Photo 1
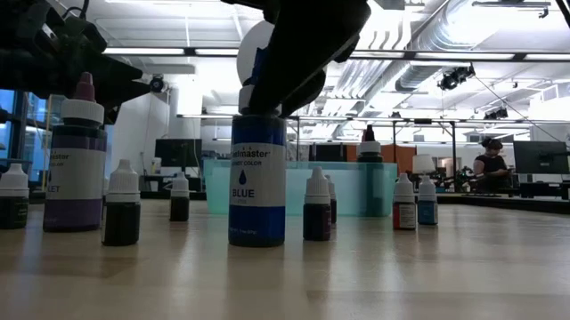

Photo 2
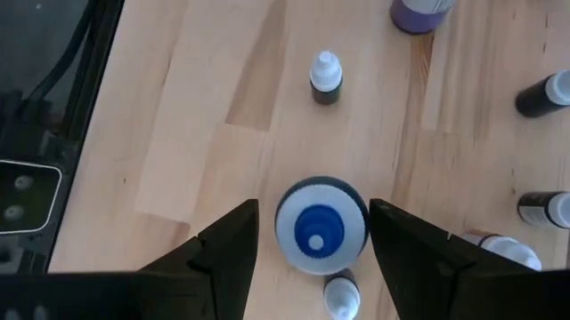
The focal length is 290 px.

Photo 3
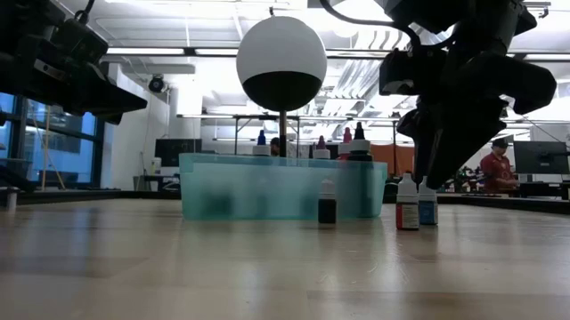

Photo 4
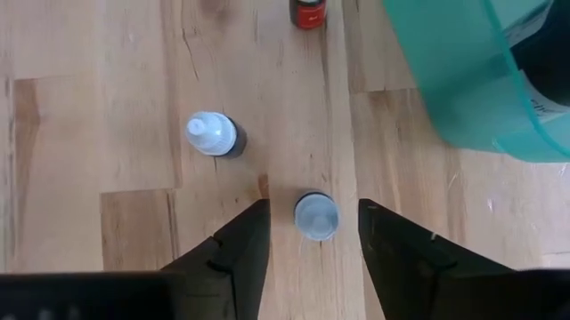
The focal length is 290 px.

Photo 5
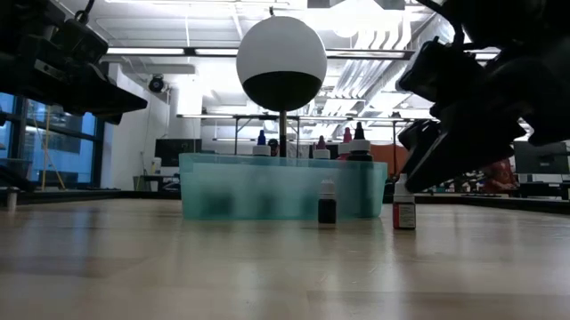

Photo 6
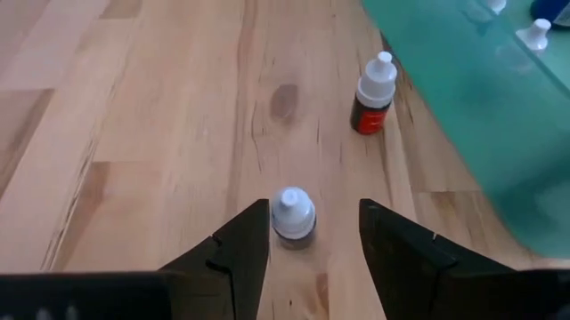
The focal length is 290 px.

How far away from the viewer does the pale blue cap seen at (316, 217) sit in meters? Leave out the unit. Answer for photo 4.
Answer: 0.105
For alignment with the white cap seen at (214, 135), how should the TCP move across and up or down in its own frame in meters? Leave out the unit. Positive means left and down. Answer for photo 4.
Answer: +0.039, -0.027
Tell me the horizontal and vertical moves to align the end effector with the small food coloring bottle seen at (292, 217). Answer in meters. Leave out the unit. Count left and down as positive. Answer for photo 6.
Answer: +0.010, +0.001
